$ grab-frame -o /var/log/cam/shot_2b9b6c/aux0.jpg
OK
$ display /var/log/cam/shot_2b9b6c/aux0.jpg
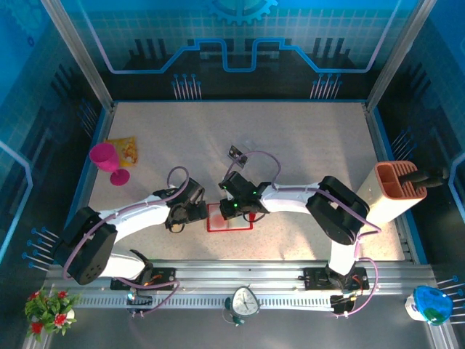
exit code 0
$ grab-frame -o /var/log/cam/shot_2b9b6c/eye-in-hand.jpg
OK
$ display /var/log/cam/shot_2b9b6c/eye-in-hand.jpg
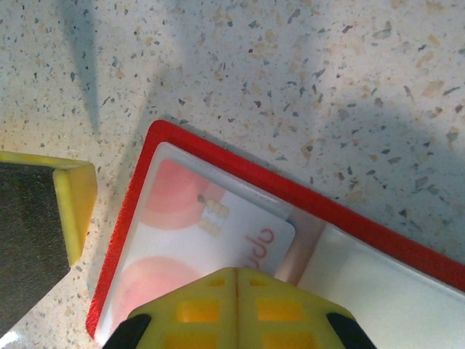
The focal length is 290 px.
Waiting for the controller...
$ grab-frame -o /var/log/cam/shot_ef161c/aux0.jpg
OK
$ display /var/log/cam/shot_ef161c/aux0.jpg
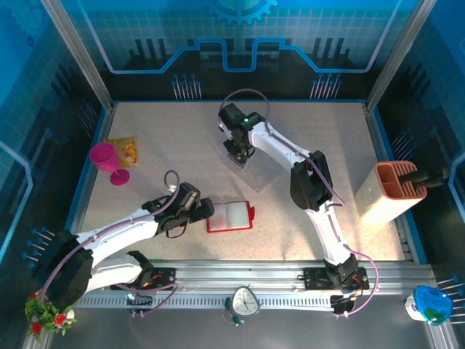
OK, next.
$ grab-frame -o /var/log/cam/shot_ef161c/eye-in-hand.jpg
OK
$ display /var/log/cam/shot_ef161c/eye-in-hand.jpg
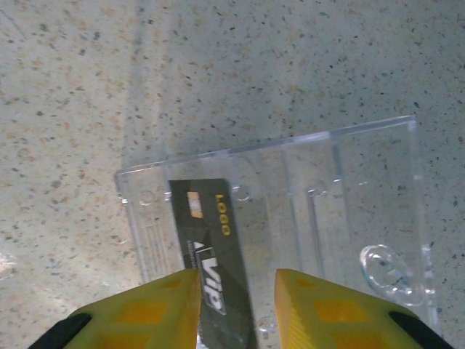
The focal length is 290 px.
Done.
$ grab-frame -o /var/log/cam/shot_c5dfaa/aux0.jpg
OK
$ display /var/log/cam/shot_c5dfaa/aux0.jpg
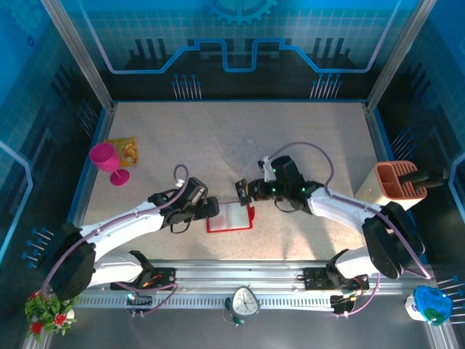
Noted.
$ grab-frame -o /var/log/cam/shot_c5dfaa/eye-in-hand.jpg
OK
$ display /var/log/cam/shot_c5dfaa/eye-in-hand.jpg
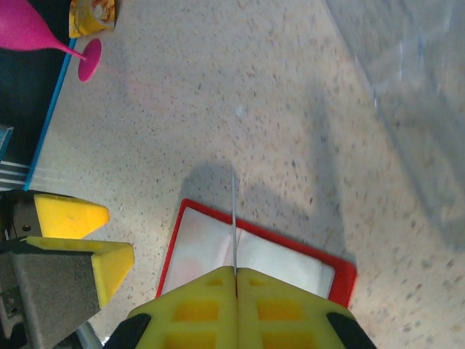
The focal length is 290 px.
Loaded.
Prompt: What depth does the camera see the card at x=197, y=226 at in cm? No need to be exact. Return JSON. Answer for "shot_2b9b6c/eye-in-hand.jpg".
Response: {"result_cm": 10}

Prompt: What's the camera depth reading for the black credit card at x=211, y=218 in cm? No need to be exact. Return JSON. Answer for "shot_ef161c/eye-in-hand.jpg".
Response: {"result_cm": 11}

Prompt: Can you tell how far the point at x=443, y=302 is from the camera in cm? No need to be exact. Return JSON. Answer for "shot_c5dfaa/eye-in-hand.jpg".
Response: {"result_cm": 14}

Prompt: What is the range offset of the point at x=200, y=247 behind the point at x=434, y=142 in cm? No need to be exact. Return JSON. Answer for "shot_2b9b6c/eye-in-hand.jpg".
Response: {"result_cm": 2}

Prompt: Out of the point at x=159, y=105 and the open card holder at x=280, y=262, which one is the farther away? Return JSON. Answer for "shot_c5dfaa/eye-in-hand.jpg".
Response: {"result": "point at x=159, y=105"}

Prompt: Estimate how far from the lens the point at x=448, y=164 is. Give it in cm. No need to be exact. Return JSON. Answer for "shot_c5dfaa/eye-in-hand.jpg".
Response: {"result_cm": 15}

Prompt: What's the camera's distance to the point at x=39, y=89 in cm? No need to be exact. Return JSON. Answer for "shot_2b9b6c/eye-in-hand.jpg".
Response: {"result_cm": 14}

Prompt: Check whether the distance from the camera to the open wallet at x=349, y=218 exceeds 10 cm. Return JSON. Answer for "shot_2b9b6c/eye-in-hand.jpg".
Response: {"result": false}

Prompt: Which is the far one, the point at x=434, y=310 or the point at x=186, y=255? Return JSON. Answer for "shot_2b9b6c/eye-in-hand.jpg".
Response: {"result": "point at x=186, y=255"}

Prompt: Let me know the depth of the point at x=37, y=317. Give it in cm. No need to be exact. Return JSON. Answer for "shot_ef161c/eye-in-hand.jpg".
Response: {"result_cm": 16}

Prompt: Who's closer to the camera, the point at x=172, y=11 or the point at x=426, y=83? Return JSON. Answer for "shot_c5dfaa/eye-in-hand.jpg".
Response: {"result": "point at x=426, y=83"}

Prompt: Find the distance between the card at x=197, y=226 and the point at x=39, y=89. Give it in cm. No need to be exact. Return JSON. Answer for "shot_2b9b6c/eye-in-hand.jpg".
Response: {"result_cm": 11}

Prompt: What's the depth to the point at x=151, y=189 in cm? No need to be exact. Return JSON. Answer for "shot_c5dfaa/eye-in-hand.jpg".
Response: {"result_cm": 30}

